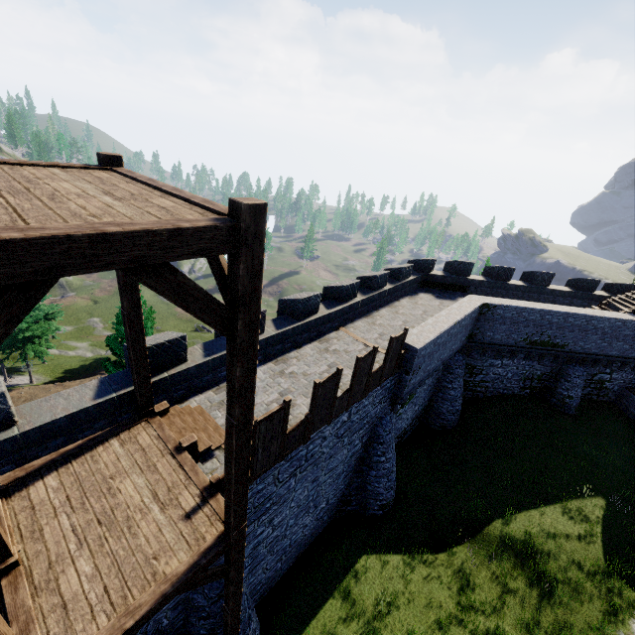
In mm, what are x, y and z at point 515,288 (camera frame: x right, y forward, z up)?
(13803, 22141, 2041)

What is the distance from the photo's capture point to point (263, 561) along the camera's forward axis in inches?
427

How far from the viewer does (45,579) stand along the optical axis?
5066 mm

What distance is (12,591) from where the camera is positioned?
15.9 feet

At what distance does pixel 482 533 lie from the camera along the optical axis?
1448cm

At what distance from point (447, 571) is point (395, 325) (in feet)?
35.2

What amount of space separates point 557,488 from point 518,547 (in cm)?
457

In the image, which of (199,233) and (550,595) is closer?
(199,233)

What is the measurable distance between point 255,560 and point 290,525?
1.54m

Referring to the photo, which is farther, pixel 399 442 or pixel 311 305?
pixel 399 442

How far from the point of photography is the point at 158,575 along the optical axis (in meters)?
5.32

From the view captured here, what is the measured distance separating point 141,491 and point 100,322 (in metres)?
65.2

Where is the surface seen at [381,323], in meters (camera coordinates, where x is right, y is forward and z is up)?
(3.26, 16.16, -0.33)

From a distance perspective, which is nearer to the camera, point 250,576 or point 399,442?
point 250,576

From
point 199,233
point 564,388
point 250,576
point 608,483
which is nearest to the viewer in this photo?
point 199,233

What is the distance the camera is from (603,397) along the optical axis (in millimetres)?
22656

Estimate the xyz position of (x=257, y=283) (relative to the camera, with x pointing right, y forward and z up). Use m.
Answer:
(-0.70, 3.69, 0.40)

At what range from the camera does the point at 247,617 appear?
30.4ft

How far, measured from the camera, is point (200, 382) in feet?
33.2

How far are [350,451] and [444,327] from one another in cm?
684

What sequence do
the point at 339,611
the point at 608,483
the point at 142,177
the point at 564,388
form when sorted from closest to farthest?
the point at 142,177 < the point at 339,611 < the point at 608,483 < the point at 564,388

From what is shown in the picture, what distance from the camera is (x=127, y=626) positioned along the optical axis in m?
4.70

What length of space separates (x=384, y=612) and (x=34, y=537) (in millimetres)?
11909
